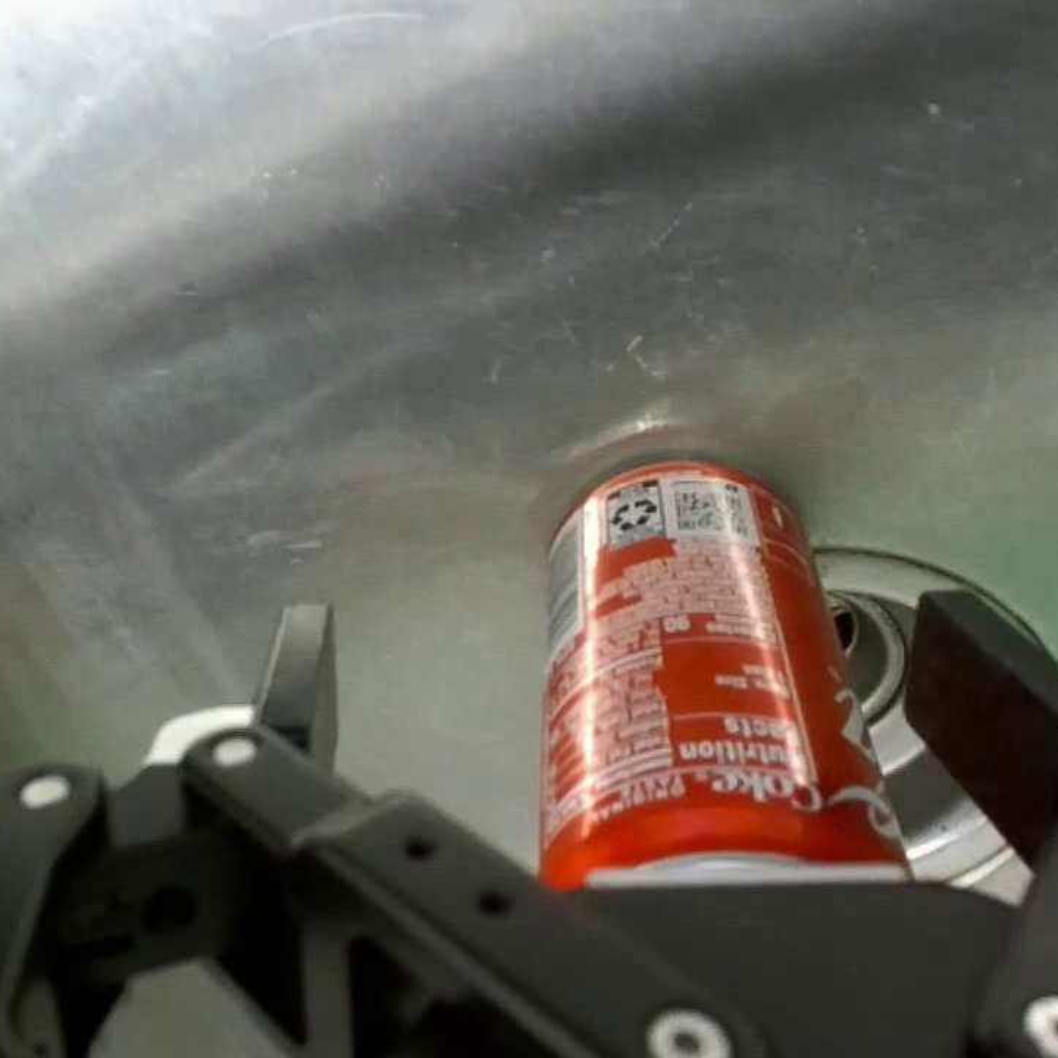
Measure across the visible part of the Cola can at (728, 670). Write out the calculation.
True size ~ 4.8 cm
Edges: (547, 677), (845, 667)
Size in pixels = sqrt((845 - 547)**2 + (677 - 667)**2) = 298 px
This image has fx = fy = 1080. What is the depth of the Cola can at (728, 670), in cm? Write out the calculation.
Distance = focal length * true size / size in pixels = 1080 * 4.8 / 298 = 17.4 cm
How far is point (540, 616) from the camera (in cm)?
24.5
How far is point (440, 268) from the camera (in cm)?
20.9
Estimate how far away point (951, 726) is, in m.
0.15
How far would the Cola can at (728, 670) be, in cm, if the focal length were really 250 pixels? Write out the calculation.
Distance = focal length * true size / size in pixels = 250 * 4.8 / 298 = 4.0 cm
